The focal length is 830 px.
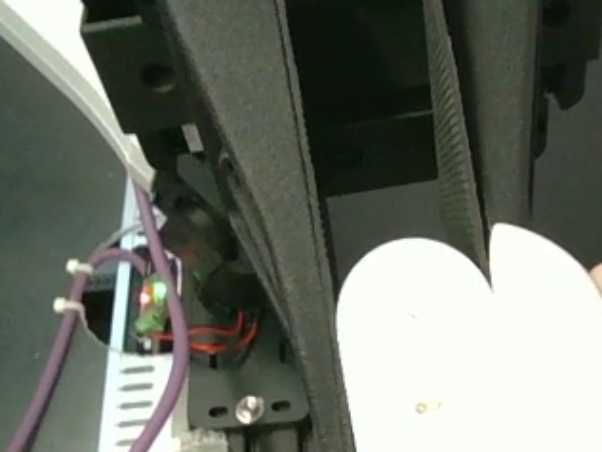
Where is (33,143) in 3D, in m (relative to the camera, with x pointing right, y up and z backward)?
(-0.183, 0.057, -0.617)

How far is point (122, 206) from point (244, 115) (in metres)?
0.459

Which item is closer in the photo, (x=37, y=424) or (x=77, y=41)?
(x=77, y=41)

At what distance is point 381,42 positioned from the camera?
16.0cm

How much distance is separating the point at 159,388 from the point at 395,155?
0.354 meters

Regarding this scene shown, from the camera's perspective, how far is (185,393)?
48.9cm

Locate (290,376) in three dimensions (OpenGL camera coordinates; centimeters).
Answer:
(-0.4, -8.6, -48.2)

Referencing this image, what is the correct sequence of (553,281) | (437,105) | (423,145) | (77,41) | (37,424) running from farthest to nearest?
(37,424), (77,41), (423,145), (437,105), (553,281)

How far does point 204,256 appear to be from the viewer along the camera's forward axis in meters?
0.424

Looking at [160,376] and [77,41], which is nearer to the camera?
[77,41]

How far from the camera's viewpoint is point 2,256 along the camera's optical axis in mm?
564

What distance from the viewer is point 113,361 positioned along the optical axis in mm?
510

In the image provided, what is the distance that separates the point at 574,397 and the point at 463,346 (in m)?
0.017

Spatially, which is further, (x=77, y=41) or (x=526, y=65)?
(x=77, y=41)

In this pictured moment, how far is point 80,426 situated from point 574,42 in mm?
401

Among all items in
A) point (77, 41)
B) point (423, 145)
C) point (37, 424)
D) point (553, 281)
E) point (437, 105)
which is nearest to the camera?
point (553, 281)

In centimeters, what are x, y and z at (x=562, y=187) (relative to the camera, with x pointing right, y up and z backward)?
(18.4, 2.7, -55.8)

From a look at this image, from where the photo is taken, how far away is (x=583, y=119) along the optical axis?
0.592 m

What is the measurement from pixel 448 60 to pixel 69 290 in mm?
451

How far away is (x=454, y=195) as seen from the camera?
0.127 m

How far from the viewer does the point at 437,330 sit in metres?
0.112

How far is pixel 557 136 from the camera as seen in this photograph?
0.586 m
